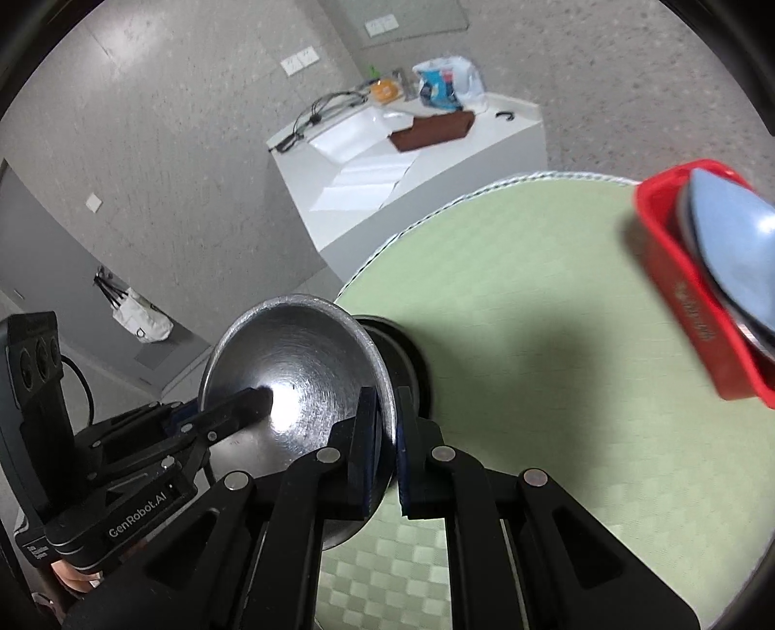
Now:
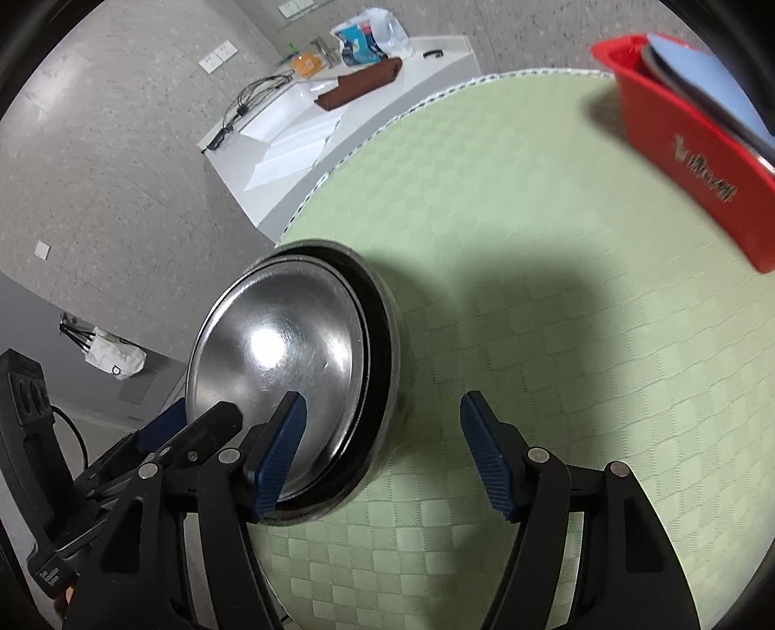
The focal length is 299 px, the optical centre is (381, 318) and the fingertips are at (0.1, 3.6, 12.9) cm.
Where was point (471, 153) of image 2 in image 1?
[516, 255]
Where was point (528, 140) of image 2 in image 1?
[564, 253]
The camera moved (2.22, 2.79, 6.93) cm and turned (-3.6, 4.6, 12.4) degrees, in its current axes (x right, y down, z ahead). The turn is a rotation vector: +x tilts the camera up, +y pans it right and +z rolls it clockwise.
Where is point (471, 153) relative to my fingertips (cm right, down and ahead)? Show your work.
In image 1: (516, 255)
Lens distortion: too large to triangulate
Estimated depth ≈ 20.6 cm
Right of the camera ≈ 7.2 cm
Down from the camera ≈ -13.3 cm
From the fingertips = (right, down, depth) - fingertips = (7.2, -13.3, 20.6) - (0.1, 3.6, 12.9) = (7.1, -16.9, 7.7) cm
Would closing now pinch that exact spot? no
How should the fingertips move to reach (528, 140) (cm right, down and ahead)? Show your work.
In image 1: (564, 253)
Lens distortion: too large to triangulate
Estimated depth ≈ 18.5 cm
Right of the camera ≈ 11.7 cm
Down from the camera ≈ -14.1 cm
From the fingertips = (right, down, depth) - fingertips = (11.7, -14.1, 18.5) - (0.1, 3.6, 12.9) = (11.6, -17.7, 5.6) cm
Would closing now pinch that exact spot? no
